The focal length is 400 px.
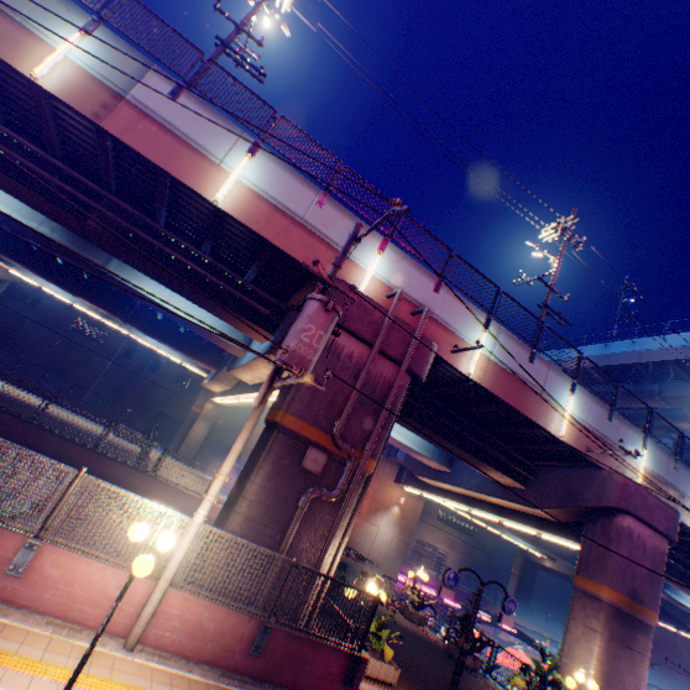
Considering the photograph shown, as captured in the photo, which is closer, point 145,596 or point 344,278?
point 145,596

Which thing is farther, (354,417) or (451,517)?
(451,517)

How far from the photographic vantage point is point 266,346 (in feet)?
49.4

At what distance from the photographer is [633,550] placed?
15471 millimetres

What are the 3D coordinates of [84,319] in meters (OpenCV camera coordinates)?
(-29.56, -2.97, 44.97)

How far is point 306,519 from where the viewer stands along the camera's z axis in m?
10.4

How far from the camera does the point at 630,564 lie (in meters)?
15.3

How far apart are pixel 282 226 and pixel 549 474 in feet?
53.0

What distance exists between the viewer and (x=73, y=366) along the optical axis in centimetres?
4388

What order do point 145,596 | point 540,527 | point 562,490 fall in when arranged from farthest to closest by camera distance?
point 540,527 → point 562,490 → point 145,596

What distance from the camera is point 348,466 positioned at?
1078 cm

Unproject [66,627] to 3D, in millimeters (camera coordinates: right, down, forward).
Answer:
(-4696, 4744, 6793)

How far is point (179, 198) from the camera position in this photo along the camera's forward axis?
40.7ft

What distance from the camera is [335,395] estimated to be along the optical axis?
1116 cm

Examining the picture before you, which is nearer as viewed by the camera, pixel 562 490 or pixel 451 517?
pixel 562 490

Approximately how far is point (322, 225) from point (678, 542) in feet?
83.3

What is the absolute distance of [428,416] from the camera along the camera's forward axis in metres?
17.4

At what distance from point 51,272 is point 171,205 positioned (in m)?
19.2

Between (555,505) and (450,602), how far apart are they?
78.0 feet

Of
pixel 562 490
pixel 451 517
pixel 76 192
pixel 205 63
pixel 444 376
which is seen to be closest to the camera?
pixel 205 63

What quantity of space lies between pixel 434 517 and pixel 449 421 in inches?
1949

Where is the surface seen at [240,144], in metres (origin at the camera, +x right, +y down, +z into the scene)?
(-3.13, -6.04, 11.73)

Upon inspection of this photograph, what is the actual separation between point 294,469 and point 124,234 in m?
9.71
